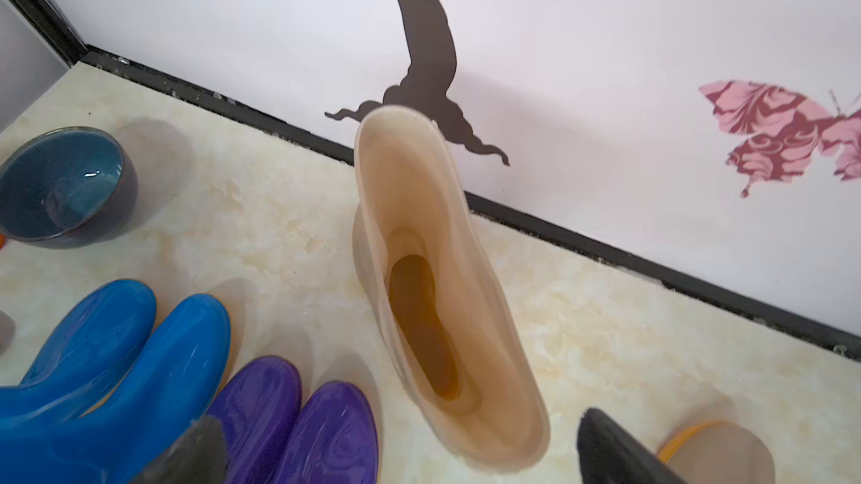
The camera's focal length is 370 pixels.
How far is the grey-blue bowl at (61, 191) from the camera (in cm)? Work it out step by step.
Actual size ~ 13.8 cm
Opposite edges: (40, 136), (80, 245)
Apparent size = sqrt((80 - 40)**2 + (245 - 136)**2) = 116 px
Depth = focal length * actual size / apparent size = 370 * 13.8 / 116 = 44.0 cm
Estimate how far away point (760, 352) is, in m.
0.417
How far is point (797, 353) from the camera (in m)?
0.417
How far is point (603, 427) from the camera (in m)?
0.090
